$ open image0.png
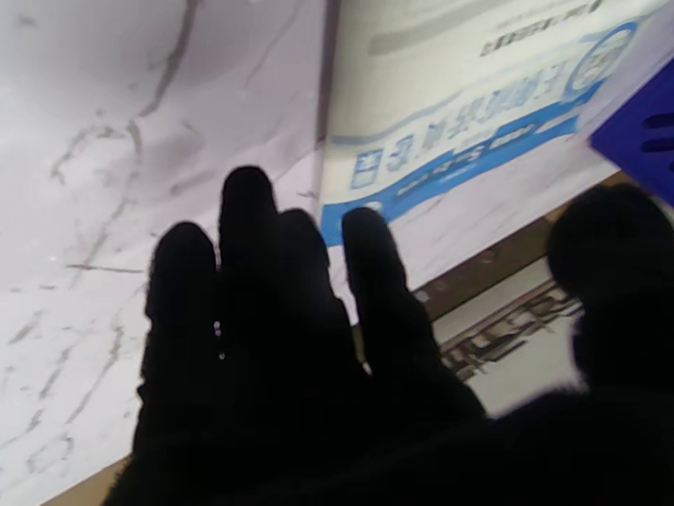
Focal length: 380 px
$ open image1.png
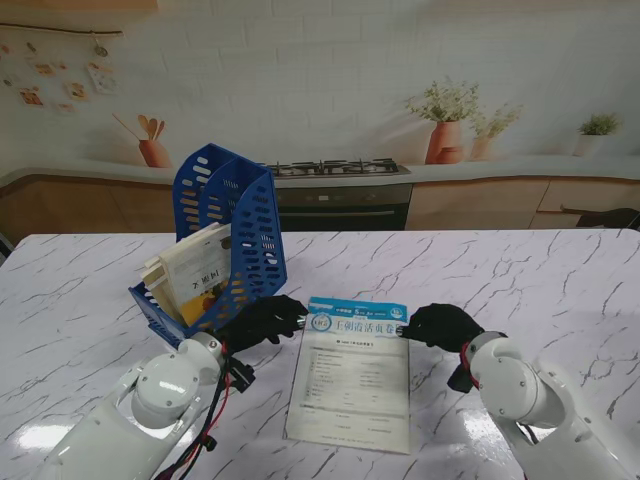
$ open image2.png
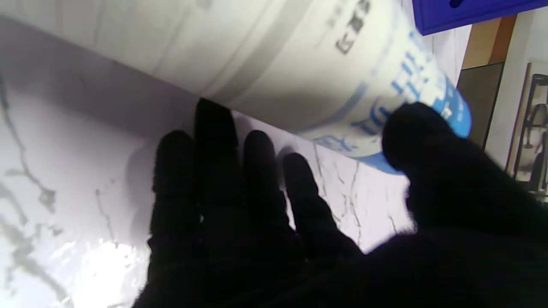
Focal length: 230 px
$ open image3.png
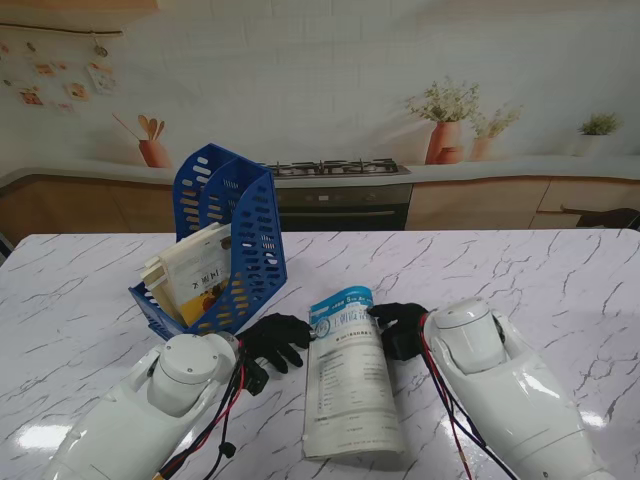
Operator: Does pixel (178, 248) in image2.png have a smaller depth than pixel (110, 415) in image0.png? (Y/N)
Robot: Y
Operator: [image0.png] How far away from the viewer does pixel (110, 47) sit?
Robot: 3.2 inches
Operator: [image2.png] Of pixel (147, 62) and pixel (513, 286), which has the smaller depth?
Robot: Pixel (513, 286)
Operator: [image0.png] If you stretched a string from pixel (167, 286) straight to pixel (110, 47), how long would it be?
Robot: 2.2 inches
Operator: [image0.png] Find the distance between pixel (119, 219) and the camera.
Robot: 4.7 inches
